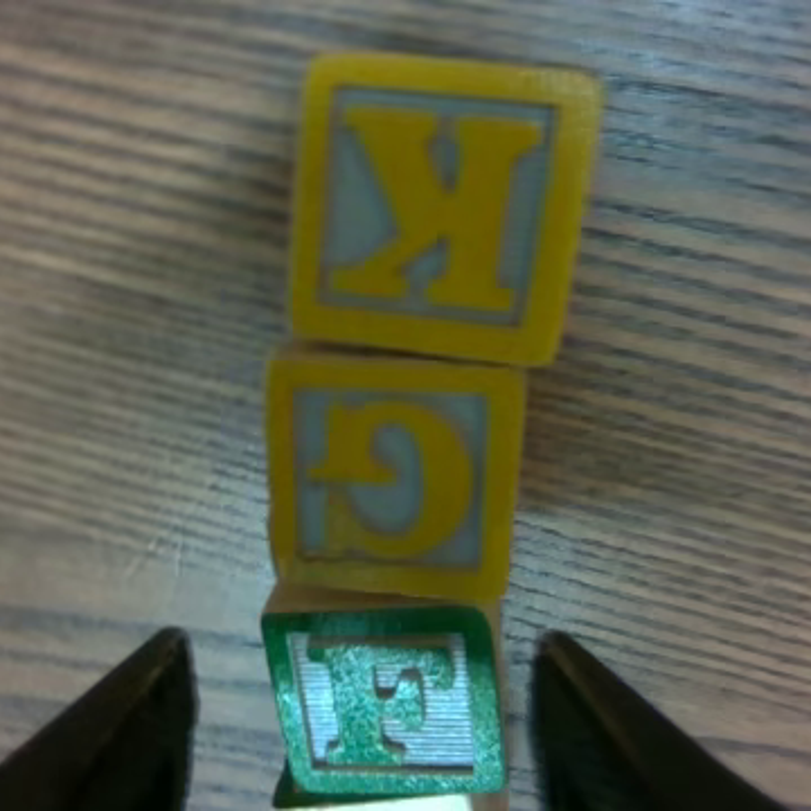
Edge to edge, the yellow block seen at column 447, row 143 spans 3 cm.
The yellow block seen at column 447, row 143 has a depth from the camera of 7 cm.
